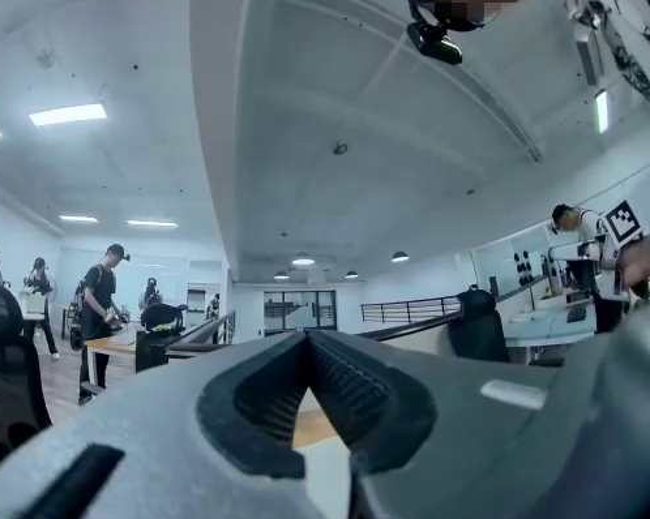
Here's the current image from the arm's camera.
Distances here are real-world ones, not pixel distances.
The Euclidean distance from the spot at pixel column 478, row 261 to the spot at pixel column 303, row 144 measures 6.25 m.
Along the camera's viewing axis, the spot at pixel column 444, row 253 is 6.24 m out.
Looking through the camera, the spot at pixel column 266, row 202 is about 4.05 m away.
